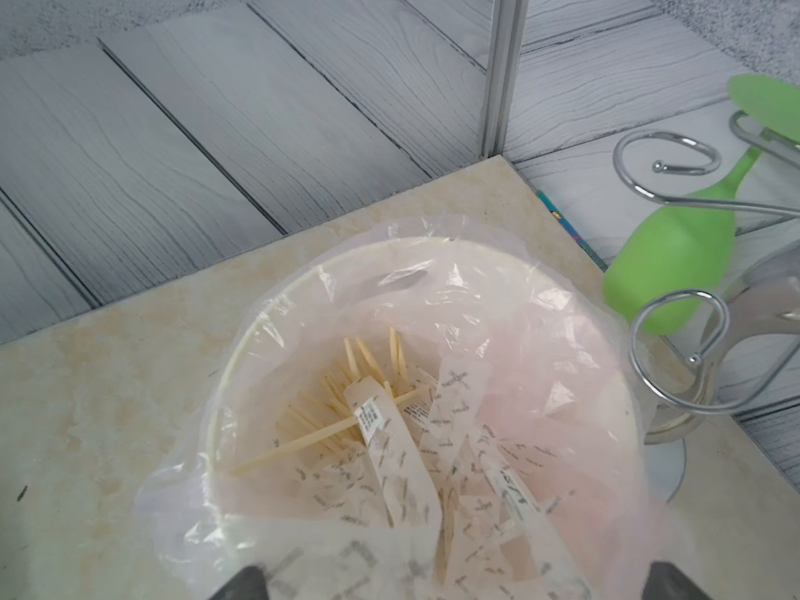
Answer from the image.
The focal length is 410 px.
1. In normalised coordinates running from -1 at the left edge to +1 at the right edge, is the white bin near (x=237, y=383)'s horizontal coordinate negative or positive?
negative
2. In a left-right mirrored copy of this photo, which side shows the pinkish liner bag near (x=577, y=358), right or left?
left
